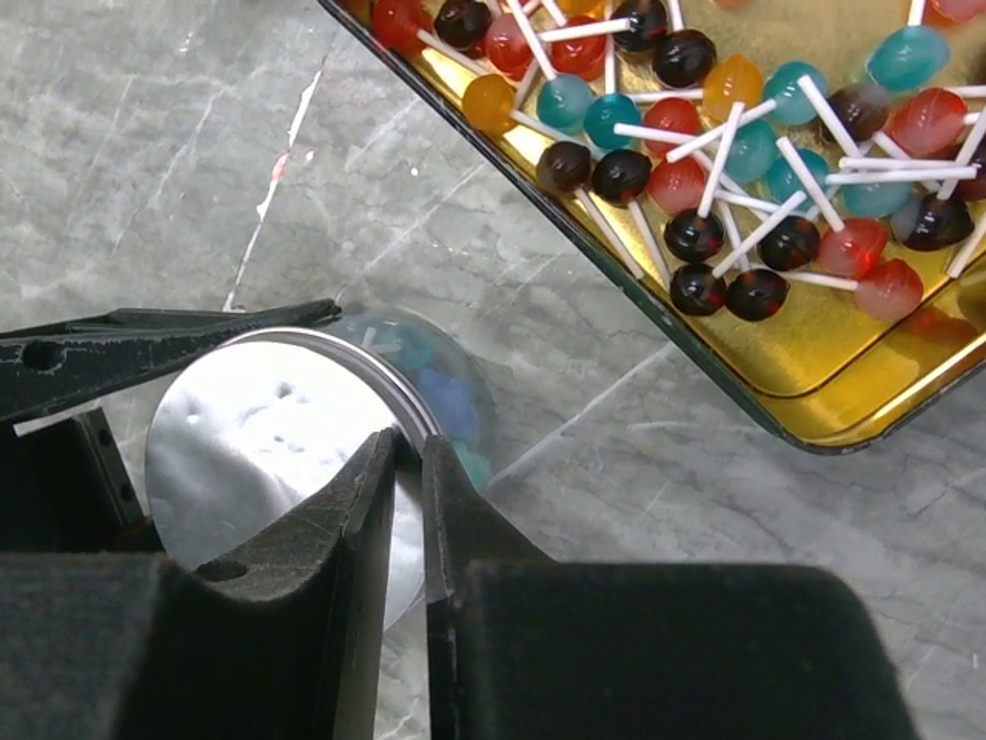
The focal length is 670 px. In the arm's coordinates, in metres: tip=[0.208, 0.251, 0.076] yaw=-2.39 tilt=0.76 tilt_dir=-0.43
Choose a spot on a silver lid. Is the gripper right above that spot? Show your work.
Silver lid: pixel (282, 400)
Going straight down, the gripper lands at: (476, 399)
Gap right in the picture: about -0.033 m
Gap up in the picture: about 0.009 m
Picture right, in the arm's axes = (cos(yaw), sin(yaw)) = (cos(-2.39), sin(-2.39)) = (-0.731, -0.683)
Picture up, in the arm's axes = (-sin(yaw), cos(yaw)) = (0.683, -0.731)
Move = gap right * picture right + gap up * picture up = -0.033 * (-0.731, -0.683) + 0.009 * (0.683, -0.731) = (0.030, 0.016) m
New position = tip + move = (0.208, 0.251) + (0.030, 0.016) = (0.238, 0.267) m
Distance to move = sqrt(0.030^2 + 0.016^2) = 0.034 m
Lined up (within 0.02 m)? 0.034 >= 0.02, so no
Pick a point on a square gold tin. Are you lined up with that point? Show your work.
Square gold tin: pixel (831, 373)
Going straight down, the gripper lands at: (476, 399)
Gap right in the picture: about 0.094 m
Gap up in the picture: about 0.011 m
Picture right, in the arm's axes = (cos(yaw), sin(yaw)) = (cos(-2.39), sin(-2.39)) = (-0.731, -0.683)
Picture up, in the arm's axes = (-sin(yaw), cos(yaw)) = (0.683, -0.731)
Move = gap right * picture right + gap up * picture up = 0.094 * (-0.731, -0.683) + 0.011 * (0.683, -0.731) = (-0.061, -0.072) m
New position = tip + move = (0.208, 0.251) + (-0.061, -0.072) = (0.147, 0.179) m
Distance to move = sqrt((-0.061)^2 + (-0.072)^2) = 0.094 m
Lined up (within 0.02 m)? 0.094 >= 0.02, so no
